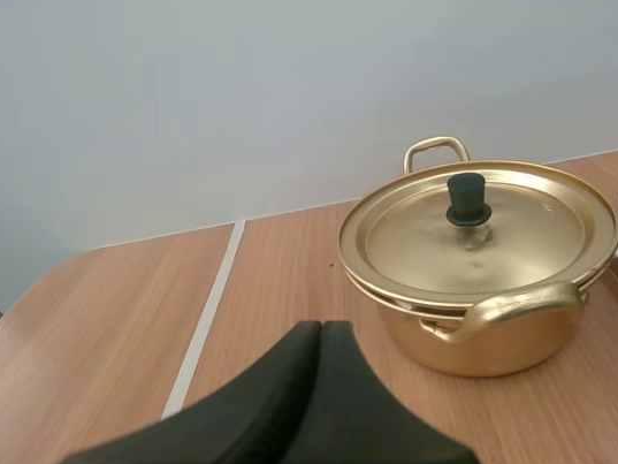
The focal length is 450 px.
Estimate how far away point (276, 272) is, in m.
0.41
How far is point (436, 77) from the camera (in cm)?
43.6
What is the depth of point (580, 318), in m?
0.29
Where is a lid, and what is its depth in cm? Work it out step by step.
Location: (424, 245)
Opposite edges: (340, 258), (612, 206)
Span in pixels = √((612 − 340)² + (258 − 206)²) = 277 px
Actual span ≈ 16.8 cm
Distance from the camera = focal length × actual span ÷ span in pixels = 450 × 16.8 ÷ 277 = 27.3 cm
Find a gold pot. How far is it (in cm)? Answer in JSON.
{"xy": [480, 283], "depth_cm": 23.1}
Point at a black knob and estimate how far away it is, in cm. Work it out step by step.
Location: (470, 211)
Opposite edges: (468, 173), (468, 226)
Span in pixels = 226 − 173 = 53 px
Actual span ≈ 3.2 cm
Distance from the camera = focal length × actual span ÷ span in pixels = 450 × 3.2 ÷ 53 = 27.2 cm
